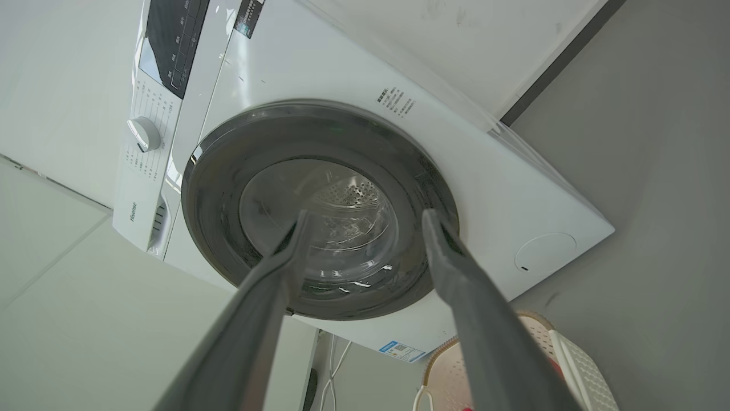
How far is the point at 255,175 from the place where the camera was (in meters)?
0.48

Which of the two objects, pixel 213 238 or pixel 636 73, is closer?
pixel 213 238

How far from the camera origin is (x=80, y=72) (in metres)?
1.09

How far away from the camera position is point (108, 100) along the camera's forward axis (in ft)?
3.75

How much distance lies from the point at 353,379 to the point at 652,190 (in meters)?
1.11

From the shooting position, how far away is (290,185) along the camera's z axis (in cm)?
53.2

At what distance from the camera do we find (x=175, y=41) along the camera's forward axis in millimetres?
373

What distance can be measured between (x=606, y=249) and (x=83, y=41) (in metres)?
1.76

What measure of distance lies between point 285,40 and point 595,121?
757 mm

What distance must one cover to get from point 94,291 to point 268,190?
1.27m

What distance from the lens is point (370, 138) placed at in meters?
0.38

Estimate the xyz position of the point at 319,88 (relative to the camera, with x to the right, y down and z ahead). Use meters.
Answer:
(-0.058, -0.158, 0.388)

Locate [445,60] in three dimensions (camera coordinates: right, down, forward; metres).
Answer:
(0.266, -0.458, 0.894)

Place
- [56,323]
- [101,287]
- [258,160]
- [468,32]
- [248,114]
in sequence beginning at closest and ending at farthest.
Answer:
[248,114] → [258,160] → [468,32] → [56,323] → [101,287]

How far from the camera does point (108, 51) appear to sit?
102.9 centimetres

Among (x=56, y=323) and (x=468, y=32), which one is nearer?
(x=468, y=32)

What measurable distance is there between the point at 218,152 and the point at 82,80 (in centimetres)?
124.1

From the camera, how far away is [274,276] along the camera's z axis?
0.08 m

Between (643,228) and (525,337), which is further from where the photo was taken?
(643,228)

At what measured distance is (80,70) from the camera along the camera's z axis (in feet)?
3.55

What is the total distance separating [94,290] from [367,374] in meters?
1.23

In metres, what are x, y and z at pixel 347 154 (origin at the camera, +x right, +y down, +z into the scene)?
(-0.021, -0.071, 0.415)

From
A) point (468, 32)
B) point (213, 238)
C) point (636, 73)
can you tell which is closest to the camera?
point (213, 238)
